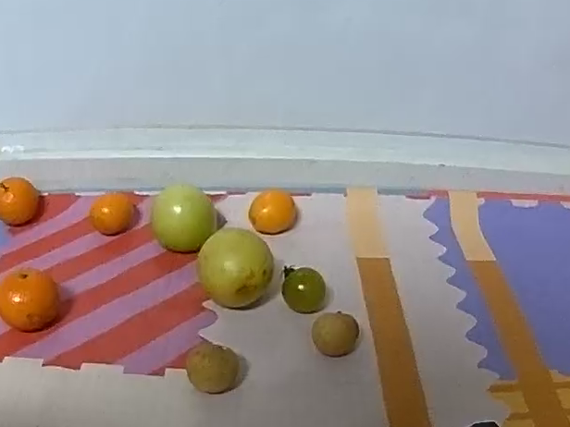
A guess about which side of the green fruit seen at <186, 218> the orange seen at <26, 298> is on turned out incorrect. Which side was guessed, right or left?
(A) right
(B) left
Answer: (A) right
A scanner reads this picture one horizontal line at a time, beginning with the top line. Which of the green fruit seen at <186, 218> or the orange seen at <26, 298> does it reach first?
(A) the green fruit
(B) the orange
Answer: (A) the green fruit
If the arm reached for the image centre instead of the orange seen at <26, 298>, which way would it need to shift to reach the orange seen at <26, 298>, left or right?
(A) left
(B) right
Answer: (A) left
